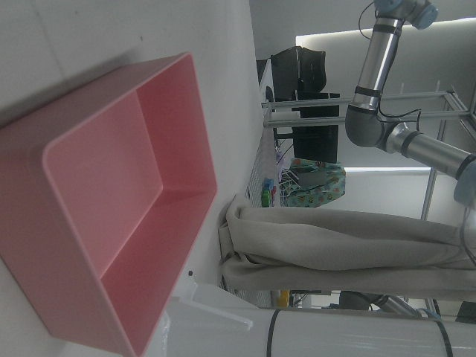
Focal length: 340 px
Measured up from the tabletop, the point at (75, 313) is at 55 mm.
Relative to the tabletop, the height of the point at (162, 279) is 85 mm.
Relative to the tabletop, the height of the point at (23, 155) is 84 mm.
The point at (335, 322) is 298 mm above the tabletop.
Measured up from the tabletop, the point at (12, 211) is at 50 mm.
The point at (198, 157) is 79 mm above the tabletop.
